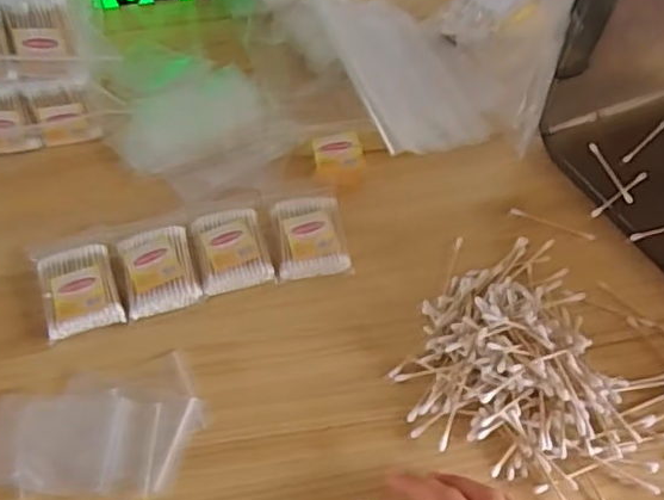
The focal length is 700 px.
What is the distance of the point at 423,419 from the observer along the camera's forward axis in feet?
1.63

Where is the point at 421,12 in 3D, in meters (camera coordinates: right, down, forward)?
(0.098, -0.260, 0.763)

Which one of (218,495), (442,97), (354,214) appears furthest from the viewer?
(442,97)

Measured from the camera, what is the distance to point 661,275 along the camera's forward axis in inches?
22.34

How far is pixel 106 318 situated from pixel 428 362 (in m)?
0.25

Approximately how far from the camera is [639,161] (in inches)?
24.54

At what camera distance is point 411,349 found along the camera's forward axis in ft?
1.75

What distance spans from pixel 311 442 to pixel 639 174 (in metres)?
0.37

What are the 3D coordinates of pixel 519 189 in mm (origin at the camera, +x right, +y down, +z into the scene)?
(164, -53, 615)

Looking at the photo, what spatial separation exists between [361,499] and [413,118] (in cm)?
34.0

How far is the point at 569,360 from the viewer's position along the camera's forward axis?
0.49m

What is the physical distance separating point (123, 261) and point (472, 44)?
0.41m

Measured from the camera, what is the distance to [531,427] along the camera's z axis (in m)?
0.48

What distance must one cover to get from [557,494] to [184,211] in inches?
14.20

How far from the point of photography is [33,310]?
555mm

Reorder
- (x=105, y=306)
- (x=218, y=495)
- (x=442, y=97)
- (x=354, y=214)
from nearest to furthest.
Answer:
(x=218, y=495) < (x=105, y=306) < (x=354, y=214) < (x=442, y=97)

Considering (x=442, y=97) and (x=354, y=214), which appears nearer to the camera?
(x=354, y=214)

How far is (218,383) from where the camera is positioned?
1.686ft

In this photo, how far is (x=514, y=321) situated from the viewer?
0.50 metres

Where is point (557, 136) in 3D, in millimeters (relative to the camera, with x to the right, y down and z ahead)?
(205, -103, 640)

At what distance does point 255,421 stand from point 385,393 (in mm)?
97

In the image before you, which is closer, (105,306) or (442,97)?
(105,306)

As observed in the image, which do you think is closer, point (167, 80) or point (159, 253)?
point (159, 253)
